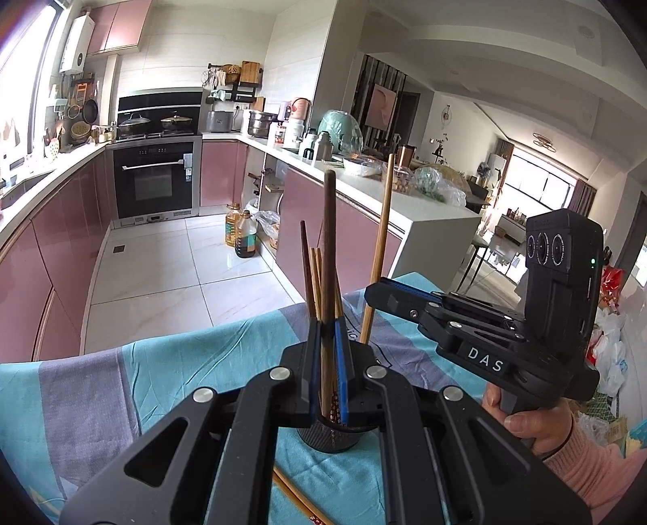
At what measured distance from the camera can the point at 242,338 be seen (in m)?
0.326

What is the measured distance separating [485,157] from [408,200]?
19.584 feet

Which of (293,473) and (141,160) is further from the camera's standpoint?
(141,160)

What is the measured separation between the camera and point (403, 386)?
6.7 cm

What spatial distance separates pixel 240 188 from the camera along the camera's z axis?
2.040m

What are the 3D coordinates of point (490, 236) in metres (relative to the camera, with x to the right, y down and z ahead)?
(2.974, -0.446, 3.763)

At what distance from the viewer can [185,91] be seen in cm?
166.2

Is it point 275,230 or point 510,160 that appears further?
point 510,160

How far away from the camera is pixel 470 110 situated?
12.423 feet

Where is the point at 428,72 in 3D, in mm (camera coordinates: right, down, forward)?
(1600, -2923, 2765)

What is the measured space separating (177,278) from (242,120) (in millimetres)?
1651

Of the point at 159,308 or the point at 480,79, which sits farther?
the point at 480,79

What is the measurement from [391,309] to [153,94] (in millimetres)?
2617

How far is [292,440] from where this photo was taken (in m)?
0.224

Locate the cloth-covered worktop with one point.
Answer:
(121,384)

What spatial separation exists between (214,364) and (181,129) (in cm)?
221.5

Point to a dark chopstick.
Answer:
(328,242)

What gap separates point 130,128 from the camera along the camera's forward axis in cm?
139.4

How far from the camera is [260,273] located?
1624 millimetres
